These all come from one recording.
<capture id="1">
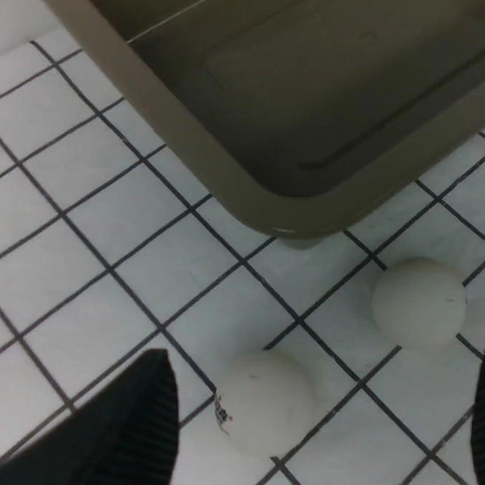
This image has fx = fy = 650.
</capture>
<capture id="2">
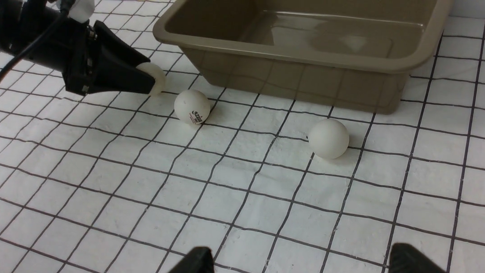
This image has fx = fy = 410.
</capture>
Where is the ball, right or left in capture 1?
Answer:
right
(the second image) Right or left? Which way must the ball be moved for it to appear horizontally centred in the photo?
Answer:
left
